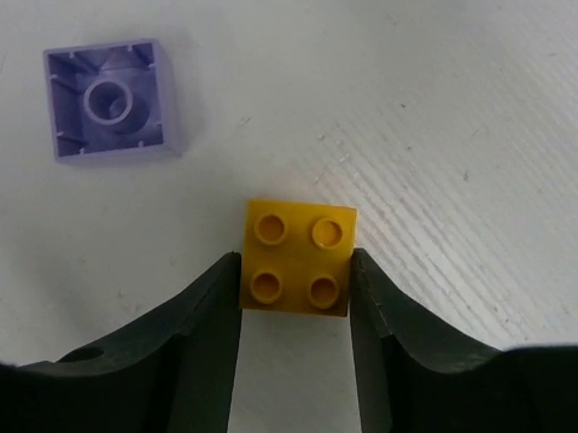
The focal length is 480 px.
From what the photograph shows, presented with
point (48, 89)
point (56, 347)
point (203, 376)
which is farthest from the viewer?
point (56, 347)

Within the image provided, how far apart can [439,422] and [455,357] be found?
0.018 meters

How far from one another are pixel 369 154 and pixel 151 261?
0.078 metres

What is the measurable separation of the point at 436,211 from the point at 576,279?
53 mm

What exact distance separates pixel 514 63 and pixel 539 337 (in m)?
0.093

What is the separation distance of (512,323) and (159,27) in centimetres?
15.2

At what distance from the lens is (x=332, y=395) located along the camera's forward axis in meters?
0.155

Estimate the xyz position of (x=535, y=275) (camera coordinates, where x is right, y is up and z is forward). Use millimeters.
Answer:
(82, -20, 156)

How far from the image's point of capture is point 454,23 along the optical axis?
15.6 centimetres

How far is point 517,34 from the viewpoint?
15.6 centimetres

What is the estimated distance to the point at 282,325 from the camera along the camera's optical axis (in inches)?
6.10

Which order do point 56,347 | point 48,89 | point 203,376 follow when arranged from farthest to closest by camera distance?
point 56,347 > point 48,89 > point 203,376

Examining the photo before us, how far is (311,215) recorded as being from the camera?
0.136 m

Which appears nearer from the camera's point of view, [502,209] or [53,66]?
[53,66]

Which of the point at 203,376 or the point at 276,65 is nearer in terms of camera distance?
the point at 203,376

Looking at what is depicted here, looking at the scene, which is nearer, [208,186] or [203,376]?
[203,376]

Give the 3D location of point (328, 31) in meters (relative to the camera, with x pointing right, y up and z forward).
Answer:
(0.013, 0.061, 0.155)

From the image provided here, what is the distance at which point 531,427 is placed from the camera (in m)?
0.032

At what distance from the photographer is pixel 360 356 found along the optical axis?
109 millimetres

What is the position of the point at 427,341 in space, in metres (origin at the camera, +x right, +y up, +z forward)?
(0.023, -0.020, 0.077)

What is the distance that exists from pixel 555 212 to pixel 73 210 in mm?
159

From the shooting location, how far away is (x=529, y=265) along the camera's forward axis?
0.156 m

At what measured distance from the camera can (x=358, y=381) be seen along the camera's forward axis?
0.115 metres
